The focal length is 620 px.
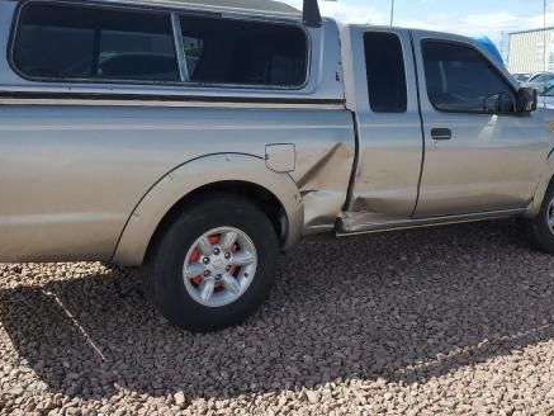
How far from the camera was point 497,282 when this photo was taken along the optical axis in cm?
472

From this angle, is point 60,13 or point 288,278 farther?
point 288,278

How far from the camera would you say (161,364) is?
3.39 m

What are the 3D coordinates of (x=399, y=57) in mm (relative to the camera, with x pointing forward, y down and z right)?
(4324, -1047, 858)

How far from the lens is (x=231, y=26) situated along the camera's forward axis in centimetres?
371

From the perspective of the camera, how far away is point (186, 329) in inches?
144

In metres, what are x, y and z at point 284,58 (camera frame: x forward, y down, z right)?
(3.88, -0.93, 0.05)

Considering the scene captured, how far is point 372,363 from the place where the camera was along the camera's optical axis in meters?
3.46

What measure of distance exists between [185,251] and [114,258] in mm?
385

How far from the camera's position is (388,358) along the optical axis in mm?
3520

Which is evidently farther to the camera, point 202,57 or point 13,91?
point 202,57

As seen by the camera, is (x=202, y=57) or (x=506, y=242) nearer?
(x=202, y=57)

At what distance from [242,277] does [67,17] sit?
1742 millimetres

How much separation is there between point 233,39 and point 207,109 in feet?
1.69

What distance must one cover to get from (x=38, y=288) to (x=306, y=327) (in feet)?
6.26

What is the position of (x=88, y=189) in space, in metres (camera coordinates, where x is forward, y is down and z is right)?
(3.16, -0.09, -0.95)

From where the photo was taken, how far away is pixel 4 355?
342 centimetres

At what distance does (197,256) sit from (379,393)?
127 cm

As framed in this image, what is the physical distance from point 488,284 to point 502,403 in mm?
1707

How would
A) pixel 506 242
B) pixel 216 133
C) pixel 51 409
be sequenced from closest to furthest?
1. pixel 51 409
2. pixel 216 133
3. pixel 506 242

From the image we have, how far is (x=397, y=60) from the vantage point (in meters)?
4.31

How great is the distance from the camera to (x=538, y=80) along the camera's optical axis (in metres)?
24.6

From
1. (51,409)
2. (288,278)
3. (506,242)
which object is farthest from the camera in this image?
(506,242)
